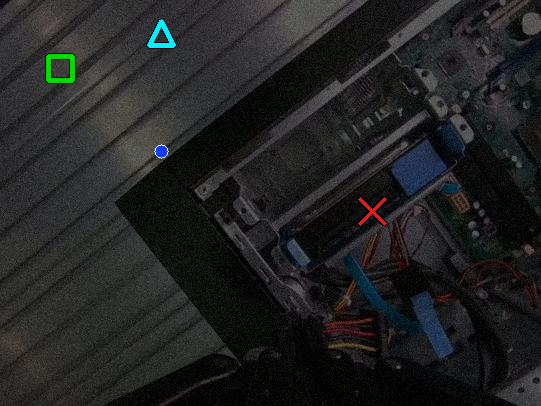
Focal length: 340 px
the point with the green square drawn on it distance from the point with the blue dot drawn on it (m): 0.134
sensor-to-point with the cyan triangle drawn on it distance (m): 0.335
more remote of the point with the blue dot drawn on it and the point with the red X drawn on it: point with the blue dot drawn on it
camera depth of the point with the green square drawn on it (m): 0.340
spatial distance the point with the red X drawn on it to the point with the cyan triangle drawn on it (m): 0.284
